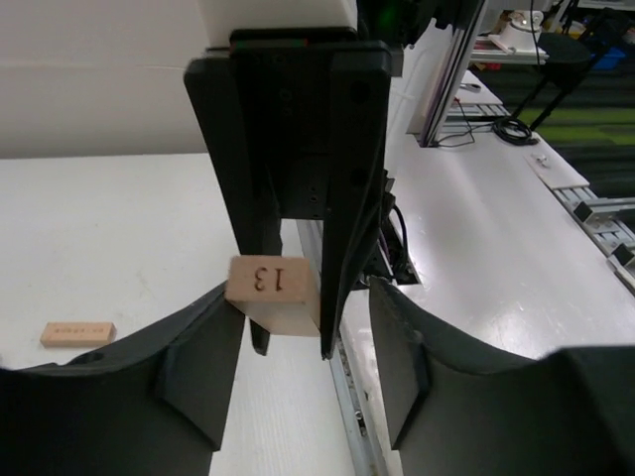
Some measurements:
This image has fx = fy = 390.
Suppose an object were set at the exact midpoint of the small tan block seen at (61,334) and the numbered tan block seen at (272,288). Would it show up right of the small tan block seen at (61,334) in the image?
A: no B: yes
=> B
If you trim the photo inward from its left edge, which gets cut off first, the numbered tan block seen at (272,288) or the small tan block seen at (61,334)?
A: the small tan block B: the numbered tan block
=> A
